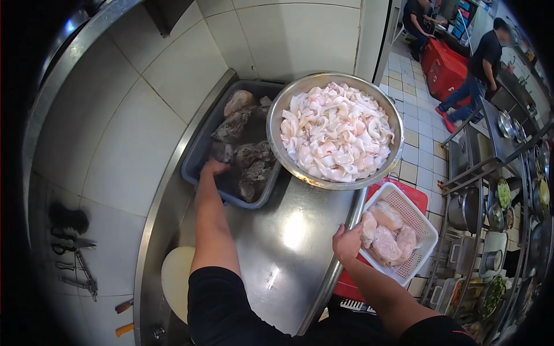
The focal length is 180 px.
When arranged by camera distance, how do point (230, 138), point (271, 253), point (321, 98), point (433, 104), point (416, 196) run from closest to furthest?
point (321, 98)
point (271, 253)
point (230, 138)
point (416, 196)
point (433, 104)

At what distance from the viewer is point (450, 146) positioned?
1210 mm

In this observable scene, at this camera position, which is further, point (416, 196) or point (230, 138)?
point (416, 196)

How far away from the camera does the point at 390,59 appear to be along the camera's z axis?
1.863 meters

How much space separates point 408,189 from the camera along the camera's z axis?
0.834 meters

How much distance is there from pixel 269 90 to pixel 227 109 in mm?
195

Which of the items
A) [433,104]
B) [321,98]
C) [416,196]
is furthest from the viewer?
[433,104]

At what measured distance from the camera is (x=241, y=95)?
0.671 meters

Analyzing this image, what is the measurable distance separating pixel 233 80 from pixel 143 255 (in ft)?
2.809

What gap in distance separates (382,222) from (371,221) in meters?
0.118

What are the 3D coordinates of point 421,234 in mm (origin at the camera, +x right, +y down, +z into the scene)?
(678, 309, 714)

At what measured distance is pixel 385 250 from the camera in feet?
2.251

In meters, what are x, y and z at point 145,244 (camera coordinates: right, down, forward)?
(-0.556, 0.259, 0.460)

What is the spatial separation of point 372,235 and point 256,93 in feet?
2.681

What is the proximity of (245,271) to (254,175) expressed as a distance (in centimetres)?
36.3

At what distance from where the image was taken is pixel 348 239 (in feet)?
1.694

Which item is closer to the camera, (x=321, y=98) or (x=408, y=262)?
(x=321, y=98)

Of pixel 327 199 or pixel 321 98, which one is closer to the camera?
pixel 321 98

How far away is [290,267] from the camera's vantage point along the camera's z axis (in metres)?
0.562

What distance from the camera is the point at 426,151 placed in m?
1.416

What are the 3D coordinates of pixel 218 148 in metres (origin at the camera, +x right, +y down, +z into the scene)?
(-0.297, -0.111, 0.666)

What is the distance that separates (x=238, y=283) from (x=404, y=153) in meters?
1.735

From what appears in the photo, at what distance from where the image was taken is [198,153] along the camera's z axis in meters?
0.621
